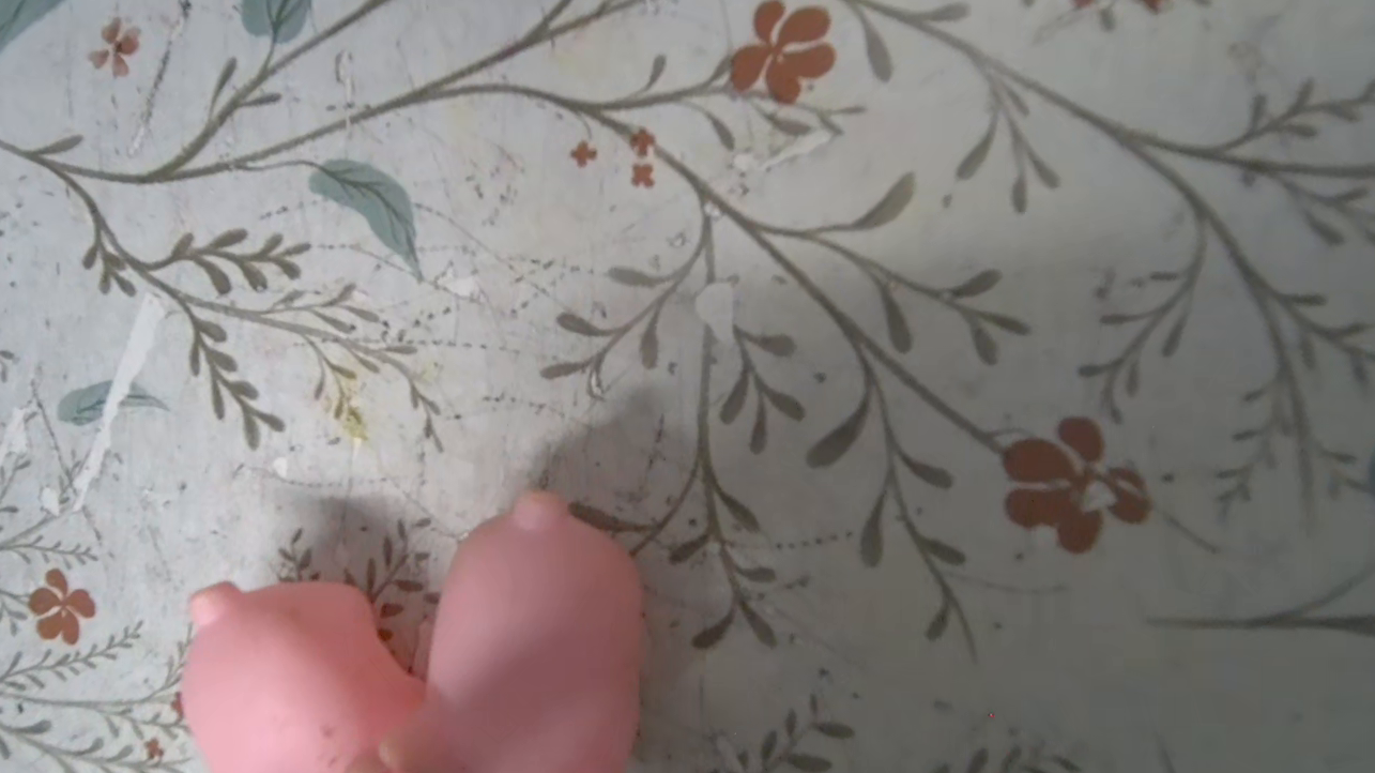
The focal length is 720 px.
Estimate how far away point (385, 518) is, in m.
0.127
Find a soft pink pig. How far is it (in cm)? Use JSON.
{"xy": [519, 730], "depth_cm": 9.7}
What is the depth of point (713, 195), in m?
0.116
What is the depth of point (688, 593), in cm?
11.7
